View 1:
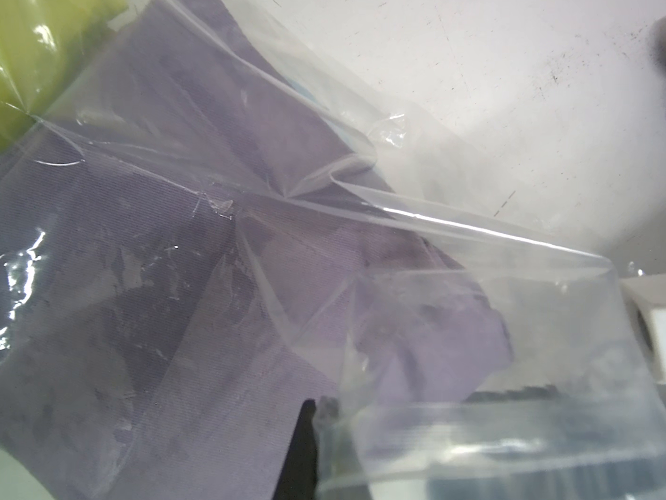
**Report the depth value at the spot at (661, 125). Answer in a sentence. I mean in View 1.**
Judging by eye, the spot at (661, 125) is 11.9 inches from the camera.

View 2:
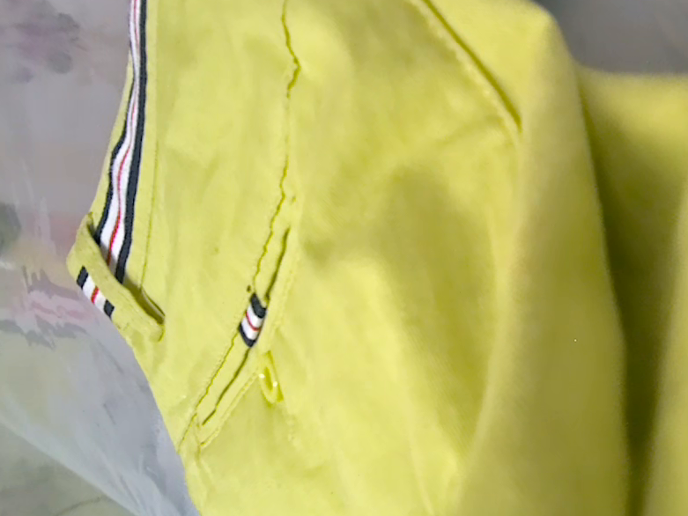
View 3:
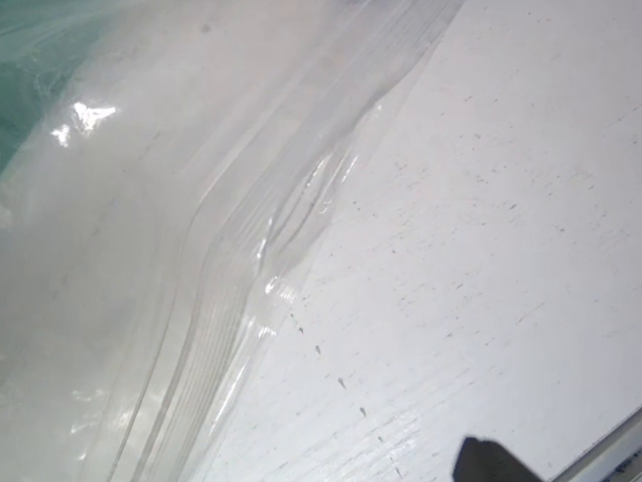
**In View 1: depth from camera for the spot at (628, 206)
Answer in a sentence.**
The photo places the spot at (628, 206) at a depth of 11.5 inches.

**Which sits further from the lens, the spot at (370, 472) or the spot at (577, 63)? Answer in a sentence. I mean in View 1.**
When the spot at (577, 63) and the spot at (370, 472) are compared by camera distance, the farther is the spot at (577, 63).

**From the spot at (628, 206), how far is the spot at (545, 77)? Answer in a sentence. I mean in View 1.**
The vector from the spot at (628, 206) to the spot at (545, 77) has a length of 5.2 inches.

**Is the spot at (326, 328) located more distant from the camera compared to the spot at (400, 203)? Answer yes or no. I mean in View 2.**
Yes.

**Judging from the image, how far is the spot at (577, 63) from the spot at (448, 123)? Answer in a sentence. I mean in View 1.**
The spot at (577, 63) and the spot at (448, 123) are 5.6 inches apart.

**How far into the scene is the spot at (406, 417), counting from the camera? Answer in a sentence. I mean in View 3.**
The camera is separated from the spot at (406, 417) by 12.0 inches.

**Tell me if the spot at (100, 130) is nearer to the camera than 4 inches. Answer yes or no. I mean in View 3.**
No.

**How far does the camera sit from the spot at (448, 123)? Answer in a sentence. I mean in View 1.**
Seen from the camera, the spot at (448, 123) lies at a depth of 10.9 inches.

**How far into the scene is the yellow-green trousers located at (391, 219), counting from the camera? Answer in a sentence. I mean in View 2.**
The depth of the yellow-green trousers located at (391, 219) is 4.6 inches.

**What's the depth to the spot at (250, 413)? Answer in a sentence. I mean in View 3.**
The spot at (250, 413) lies at roughly 11.0 inches from the camera.

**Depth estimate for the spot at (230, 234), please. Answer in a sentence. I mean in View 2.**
Measured from the camera, the spot at (230, 234) is 8.1 inches away.

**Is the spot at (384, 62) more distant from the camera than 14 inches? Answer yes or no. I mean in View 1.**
No.

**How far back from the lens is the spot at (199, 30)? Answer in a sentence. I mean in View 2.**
The spot at (199, 30) lies at roughly 7.8 inches from the camera.

